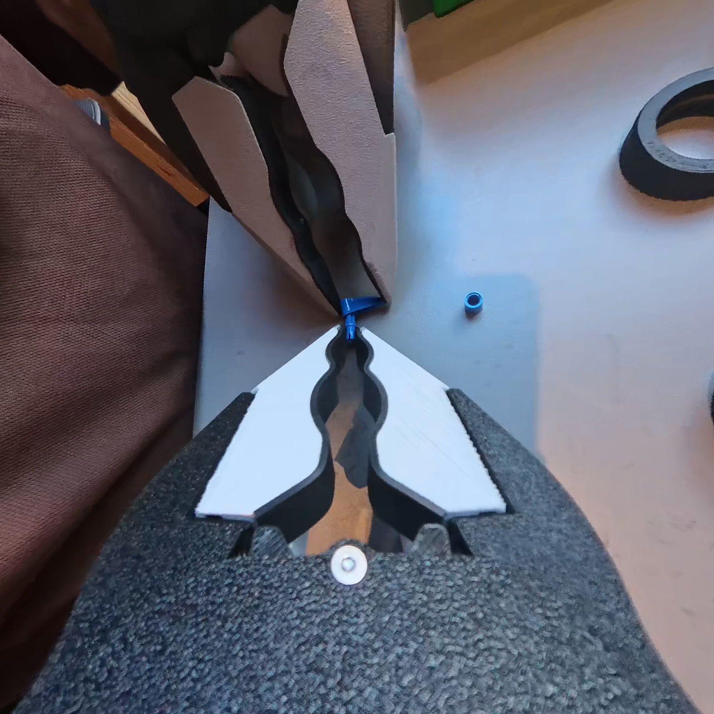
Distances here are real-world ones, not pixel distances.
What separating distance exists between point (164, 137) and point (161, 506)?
0.13 metres

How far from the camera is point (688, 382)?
0.360 ft

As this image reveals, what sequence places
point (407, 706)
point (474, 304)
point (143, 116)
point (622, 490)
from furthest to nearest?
1. point (143, 116)
2. point (474, 304)
3. point (622, 490)
4. point (407, 706)

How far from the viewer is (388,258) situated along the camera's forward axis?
0.13 metres

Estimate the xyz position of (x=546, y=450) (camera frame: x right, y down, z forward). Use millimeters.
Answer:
(71, 35, 120)

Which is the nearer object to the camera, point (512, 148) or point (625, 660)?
point (625, 660)

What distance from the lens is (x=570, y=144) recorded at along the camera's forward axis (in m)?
0.14

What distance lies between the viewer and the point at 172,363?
178mm

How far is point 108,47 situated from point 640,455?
1.198 feet

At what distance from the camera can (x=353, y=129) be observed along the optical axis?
0.11 metres

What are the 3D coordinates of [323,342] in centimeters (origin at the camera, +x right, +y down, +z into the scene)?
(-1.3, -0.6, 12.0)

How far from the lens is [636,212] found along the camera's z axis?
0.13 metres

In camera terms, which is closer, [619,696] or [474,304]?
[619,696]

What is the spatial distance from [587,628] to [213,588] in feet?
0.19

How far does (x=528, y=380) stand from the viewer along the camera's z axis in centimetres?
12.7

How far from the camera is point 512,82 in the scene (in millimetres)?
155

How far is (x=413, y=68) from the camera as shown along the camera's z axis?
0.582 feet

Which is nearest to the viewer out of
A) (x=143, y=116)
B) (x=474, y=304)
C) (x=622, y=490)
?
(x=622, y=490)

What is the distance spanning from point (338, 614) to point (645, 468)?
11.9 centimetres

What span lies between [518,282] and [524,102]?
0.293ft

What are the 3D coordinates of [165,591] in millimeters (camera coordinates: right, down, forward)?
(-31, 38, 51)

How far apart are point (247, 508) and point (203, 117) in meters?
0.13

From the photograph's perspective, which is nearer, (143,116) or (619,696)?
(619,696)
